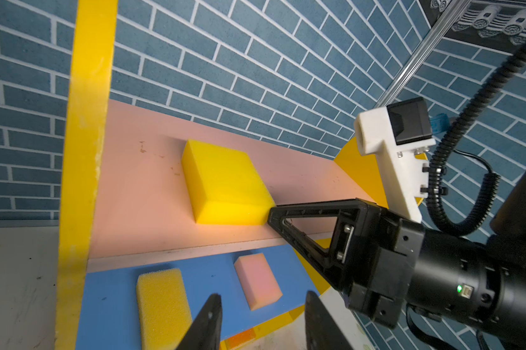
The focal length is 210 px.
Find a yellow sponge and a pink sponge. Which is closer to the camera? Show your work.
Yellow sponge: at (230, 197), depth ~ 17.5 cm
Pink sponge: at (257, 279), depth ~ 45.0 cm
Comparison: 17.5 < 45.0
Answer: yellow sponge
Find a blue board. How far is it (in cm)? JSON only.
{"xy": [110, 329], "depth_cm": 30.6}
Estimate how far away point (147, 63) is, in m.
0.412
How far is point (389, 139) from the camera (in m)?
0.144
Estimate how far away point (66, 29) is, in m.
0.339
